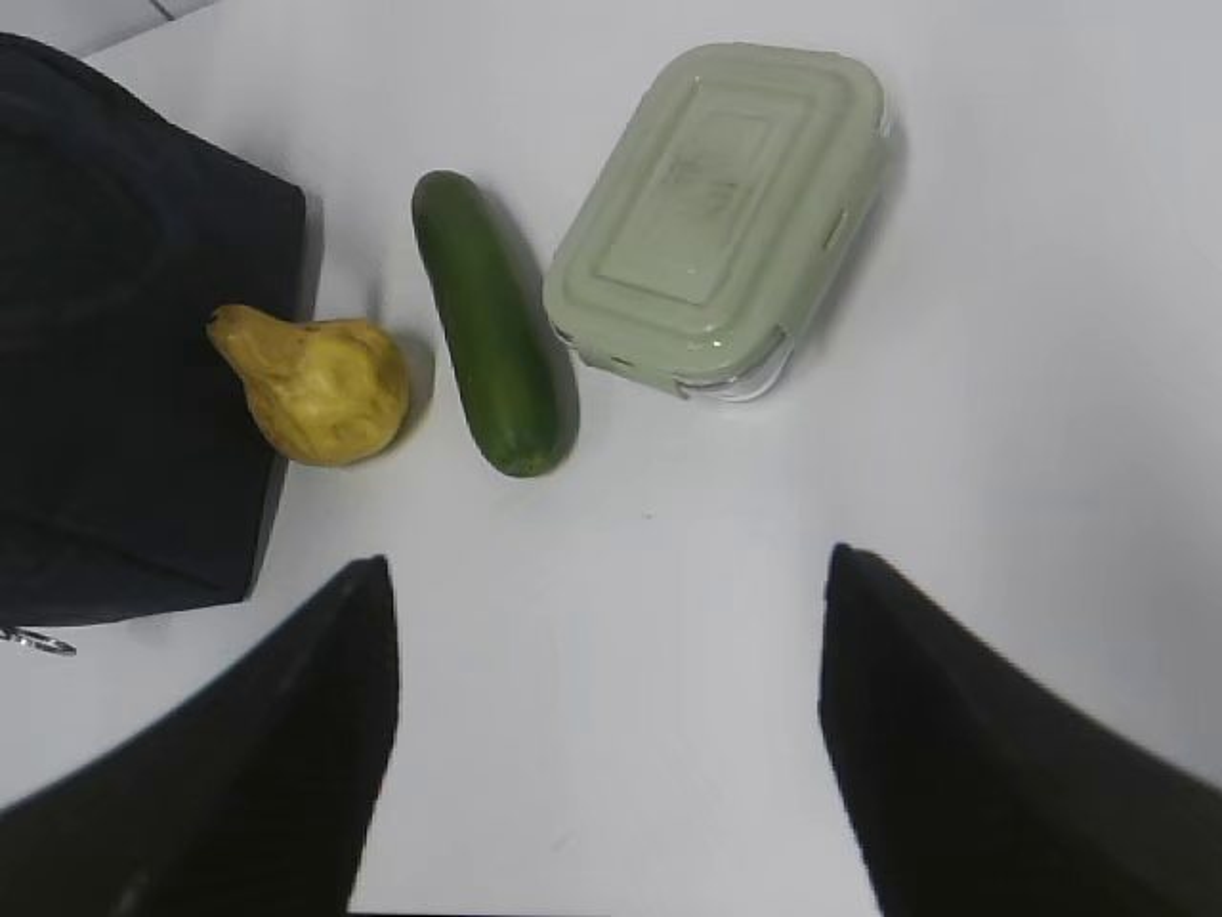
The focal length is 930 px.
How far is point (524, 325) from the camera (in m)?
0.40
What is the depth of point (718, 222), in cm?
34.6
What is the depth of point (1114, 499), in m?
0.31
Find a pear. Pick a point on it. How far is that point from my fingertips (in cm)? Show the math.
Where the fingertips would meet: at (606, 620), depth ≈ 12.1 cm
Pear: at (323, 384), depth ≈ 39.3 cm
Forward = object depth - fingertip depth = 39.3 - 12.1 = 27.2 cm
Right of the fingertips ≈ -12.1 cm
Down from the fingertips ≈ -4.2 cm
Distance = sqrt(forward^2 + right^2 + down^2) = sqrt(27.2^2 + (-12.1)^2 + (-4.2)^2) = 30.1 cm
